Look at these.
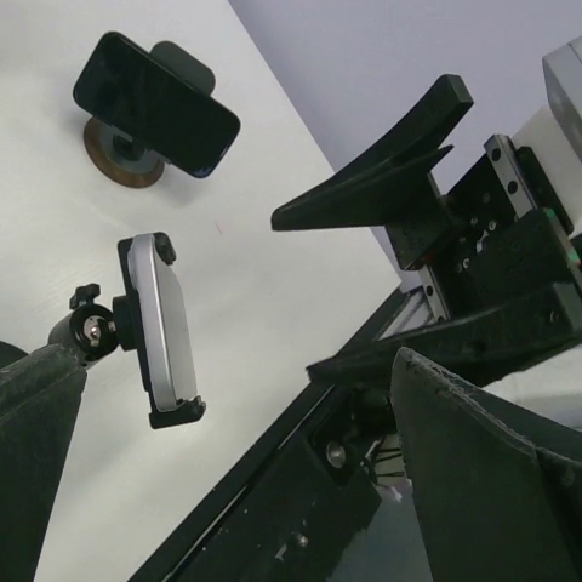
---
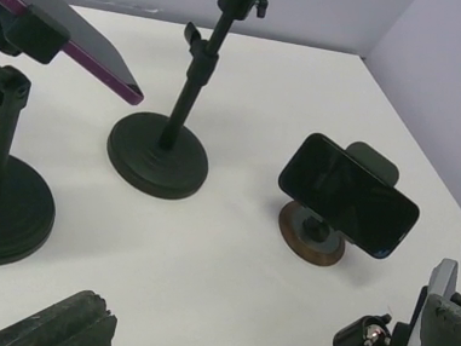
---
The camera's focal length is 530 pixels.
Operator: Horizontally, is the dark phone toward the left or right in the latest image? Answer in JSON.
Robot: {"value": "right"}
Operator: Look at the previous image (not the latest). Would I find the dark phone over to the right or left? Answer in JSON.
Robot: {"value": "left"}
